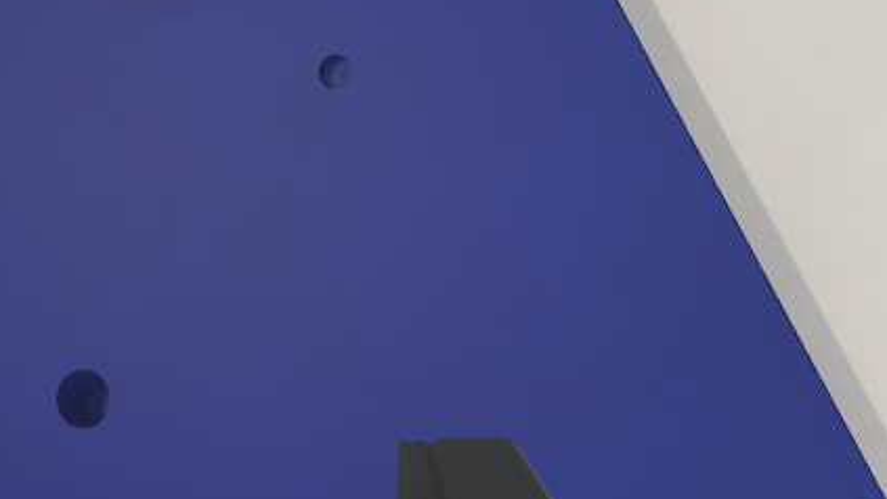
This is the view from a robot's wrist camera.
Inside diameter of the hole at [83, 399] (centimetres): 1.2 cm
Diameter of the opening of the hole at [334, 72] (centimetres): 0.7 cm
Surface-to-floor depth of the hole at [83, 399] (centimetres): 1.2 cm
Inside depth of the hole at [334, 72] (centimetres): 0.3 cm
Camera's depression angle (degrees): 78 deg
